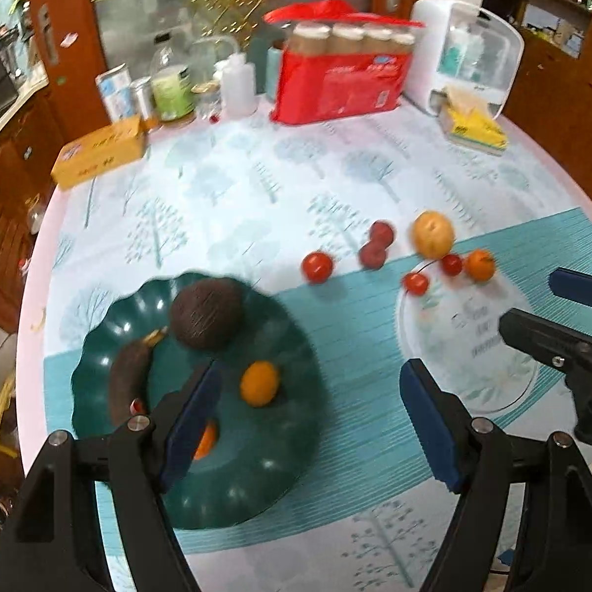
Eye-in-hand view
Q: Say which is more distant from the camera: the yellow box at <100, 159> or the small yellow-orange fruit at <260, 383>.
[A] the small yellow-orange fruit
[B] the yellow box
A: [B]
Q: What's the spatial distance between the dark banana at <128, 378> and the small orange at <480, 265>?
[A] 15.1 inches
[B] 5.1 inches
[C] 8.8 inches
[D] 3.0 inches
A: [A]
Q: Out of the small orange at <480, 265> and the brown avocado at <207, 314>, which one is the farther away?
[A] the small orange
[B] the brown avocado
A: [A]
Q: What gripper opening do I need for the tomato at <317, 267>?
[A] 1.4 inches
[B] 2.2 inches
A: [A]
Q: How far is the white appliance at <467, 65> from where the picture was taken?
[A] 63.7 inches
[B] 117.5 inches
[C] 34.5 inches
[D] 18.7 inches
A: [D]
